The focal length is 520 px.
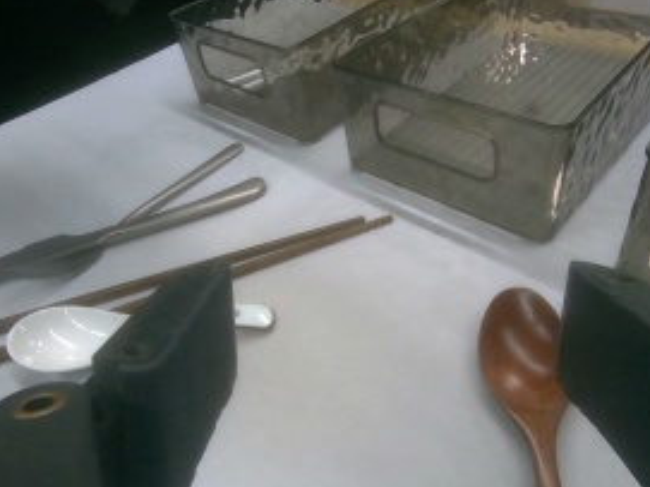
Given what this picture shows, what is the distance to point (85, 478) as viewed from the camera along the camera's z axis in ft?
0.18

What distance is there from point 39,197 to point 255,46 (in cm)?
20.1

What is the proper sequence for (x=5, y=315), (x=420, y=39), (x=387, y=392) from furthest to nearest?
(x=420, y=39), (x=5, y=315), (x=387, y=392)

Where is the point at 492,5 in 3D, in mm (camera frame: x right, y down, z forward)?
(141, -200, 435)

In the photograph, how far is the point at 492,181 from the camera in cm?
28.4

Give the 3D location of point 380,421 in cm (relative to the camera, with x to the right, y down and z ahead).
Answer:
(2.5, 7.9, 23.0)

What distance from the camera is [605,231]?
0.954 feet

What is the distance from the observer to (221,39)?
0.40 m

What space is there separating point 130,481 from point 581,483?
19.0cm

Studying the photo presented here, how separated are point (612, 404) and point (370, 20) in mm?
364

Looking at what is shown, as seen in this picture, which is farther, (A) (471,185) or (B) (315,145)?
(B) (315,145)

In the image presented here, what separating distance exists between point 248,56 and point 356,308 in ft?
0.70

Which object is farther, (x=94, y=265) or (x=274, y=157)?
(x=274, y=157)

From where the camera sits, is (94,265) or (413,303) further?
(94,265)

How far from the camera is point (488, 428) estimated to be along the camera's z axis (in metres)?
0.22

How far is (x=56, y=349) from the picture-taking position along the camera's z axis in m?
0.27

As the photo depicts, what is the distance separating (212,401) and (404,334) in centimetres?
18.6

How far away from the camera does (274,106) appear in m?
0.40

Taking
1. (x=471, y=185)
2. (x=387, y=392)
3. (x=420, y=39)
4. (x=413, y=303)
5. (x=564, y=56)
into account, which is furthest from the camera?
(x=564, y=56)

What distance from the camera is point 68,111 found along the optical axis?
51.0cm

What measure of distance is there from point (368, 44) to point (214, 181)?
14.5 centimetres

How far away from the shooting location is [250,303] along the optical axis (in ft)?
0.97

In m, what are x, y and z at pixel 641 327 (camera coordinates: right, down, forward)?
(0.047, 0.013, 0.075)
